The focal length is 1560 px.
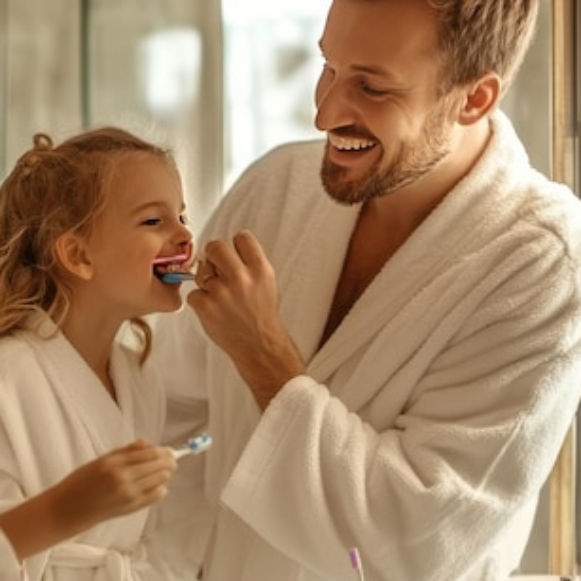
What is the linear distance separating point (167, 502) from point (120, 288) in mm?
304

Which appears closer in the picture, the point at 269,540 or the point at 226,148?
the point at 269,540

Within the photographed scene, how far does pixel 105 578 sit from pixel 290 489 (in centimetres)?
21

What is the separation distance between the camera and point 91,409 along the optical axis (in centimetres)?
160

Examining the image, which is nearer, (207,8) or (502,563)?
(502,563)

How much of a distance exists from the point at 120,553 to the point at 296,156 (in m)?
0.59

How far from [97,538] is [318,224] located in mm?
493

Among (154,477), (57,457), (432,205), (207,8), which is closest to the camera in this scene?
(154,477)

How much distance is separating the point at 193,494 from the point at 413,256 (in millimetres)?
375

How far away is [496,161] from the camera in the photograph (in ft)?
5.79

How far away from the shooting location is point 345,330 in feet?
5.72

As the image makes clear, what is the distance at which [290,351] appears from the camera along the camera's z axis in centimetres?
165

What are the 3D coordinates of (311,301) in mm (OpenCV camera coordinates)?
(24, 13, 1811)

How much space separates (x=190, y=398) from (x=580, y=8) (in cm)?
73

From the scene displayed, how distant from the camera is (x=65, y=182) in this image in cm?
164

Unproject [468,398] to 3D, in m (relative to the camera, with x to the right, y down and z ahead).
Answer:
(0.18, 0.11, 1.62)

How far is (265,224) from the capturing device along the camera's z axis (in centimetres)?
189

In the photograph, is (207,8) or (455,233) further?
(207,8)

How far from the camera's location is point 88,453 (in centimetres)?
158

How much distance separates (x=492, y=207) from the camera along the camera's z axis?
1719mm

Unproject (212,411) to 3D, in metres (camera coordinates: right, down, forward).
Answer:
(-0.09, 0.14, 1.81)

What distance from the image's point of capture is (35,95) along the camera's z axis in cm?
314

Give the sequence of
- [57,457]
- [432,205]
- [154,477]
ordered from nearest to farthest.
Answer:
1. [154,477]
2. [57,457]
3. [432,205]
